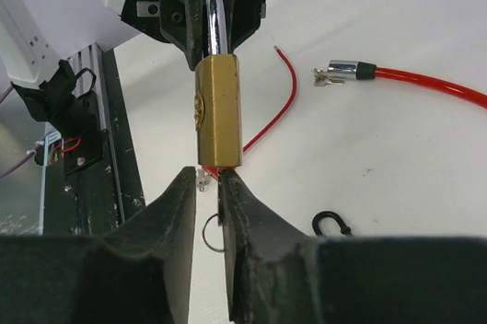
Operator: Along the viewing direction, how far away is the brass padlock seen at <218, 122>?
Robot: 4.8 in
Operator: What is the length of the brass padlock seen at <218, 122> at its widest or tallest, whichever is longer?
Robot: 1.5 in
